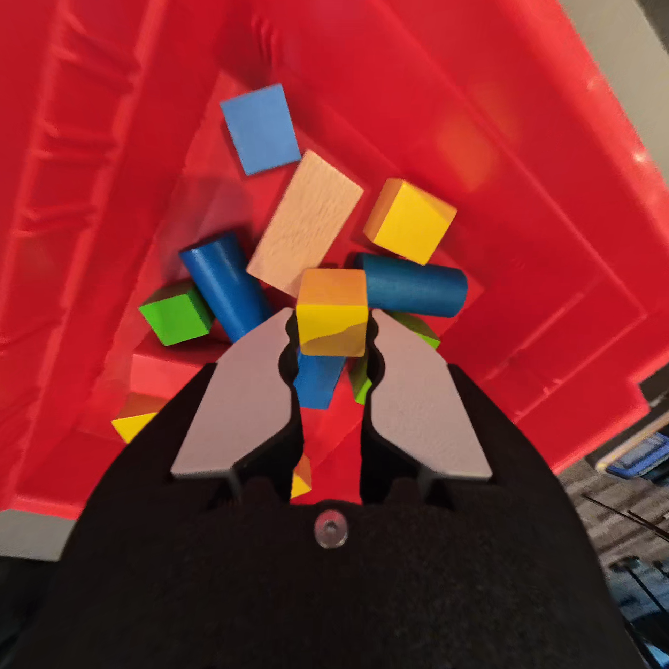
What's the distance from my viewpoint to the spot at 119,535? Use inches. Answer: 2.0 in
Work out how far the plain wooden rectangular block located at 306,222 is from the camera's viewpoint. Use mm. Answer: 129 mm
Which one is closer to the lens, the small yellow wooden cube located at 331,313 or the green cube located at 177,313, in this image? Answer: the small yellow wooden cube
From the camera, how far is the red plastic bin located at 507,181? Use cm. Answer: 9.5 cm
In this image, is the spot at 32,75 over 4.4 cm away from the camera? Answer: yes
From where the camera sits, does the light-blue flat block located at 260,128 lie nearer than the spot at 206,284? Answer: yes
